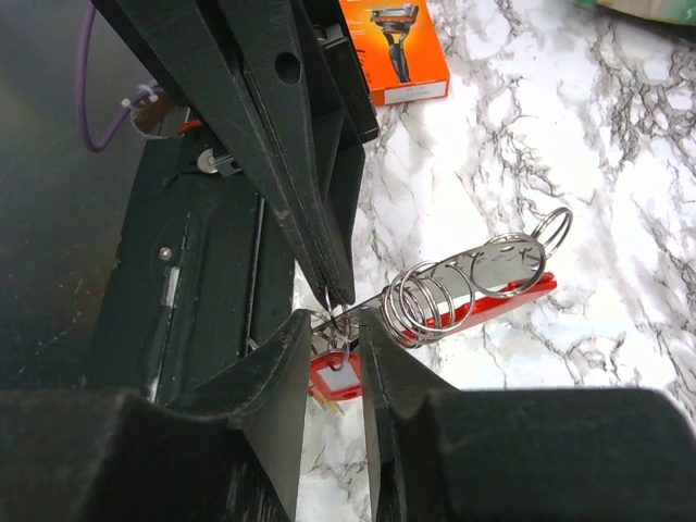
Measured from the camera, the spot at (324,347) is 18cm away.
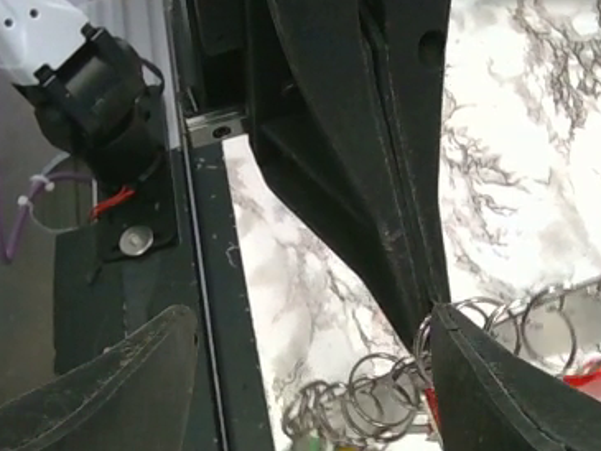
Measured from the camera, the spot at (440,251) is 17cm away.
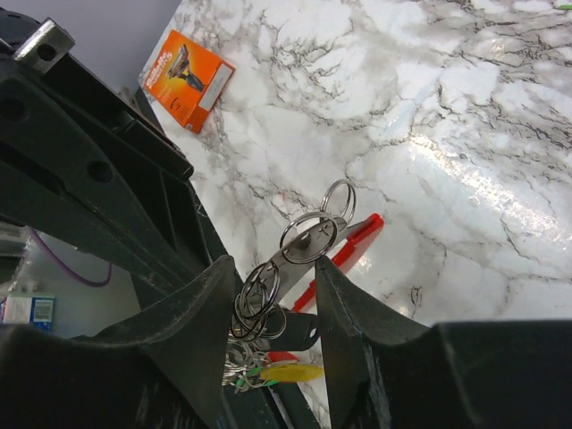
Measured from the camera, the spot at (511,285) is 21cm away.
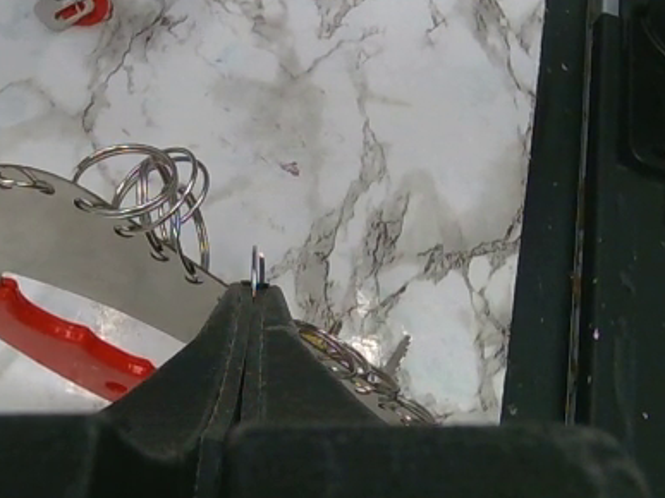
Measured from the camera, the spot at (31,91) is 27cm away.
